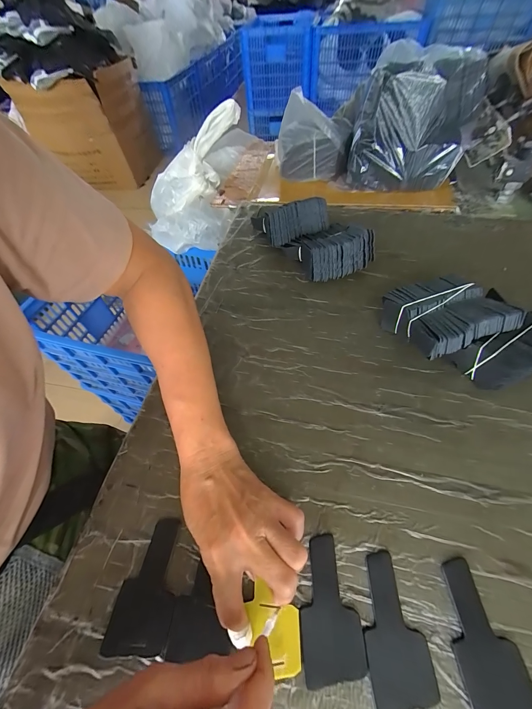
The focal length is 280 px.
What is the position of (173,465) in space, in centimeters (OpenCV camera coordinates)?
(-9.4, 11.3, 28.7)

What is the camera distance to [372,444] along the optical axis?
0.294m

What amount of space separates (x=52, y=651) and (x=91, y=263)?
0.300 m

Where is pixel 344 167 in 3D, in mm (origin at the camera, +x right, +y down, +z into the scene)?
(163, -390, 585)

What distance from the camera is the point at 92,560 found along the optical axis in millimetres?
244

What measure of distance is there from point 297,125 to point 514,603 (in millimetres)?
720

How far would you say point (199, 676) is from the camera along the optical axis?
0.502ft

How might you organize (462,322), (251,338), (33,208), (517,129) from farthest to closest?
(517,129) > (251,338) > (462,322) > (33,208)

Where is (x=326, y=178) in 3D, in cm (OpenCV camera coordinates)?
(13.4, -38.6, 61.8)

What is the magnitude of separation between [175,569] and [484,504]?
0.283m

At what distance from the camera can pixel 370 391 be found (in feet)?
1.076

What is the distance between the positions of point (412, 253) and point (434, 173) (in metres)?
0.205

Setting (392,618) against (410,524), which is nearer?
(392,618)

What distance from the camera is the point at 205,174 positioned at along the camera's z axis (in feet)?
2.543

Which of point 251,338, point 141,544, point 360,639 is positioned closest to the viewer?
point 360,639

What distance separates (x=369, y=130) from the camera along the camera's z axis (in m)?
0.502

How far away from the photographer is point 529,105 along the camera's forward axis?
0.459m

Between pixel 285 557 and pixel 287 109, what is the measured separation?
0.683m

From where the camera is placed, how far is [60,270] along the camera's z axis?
217mm

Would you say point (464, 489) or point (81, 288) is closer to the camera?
point (81, 288)

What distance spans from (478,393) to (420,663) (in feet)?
0.825

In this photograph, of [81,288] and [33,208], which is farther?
[81,288]

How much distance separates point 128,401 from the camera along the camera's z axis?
893 mm
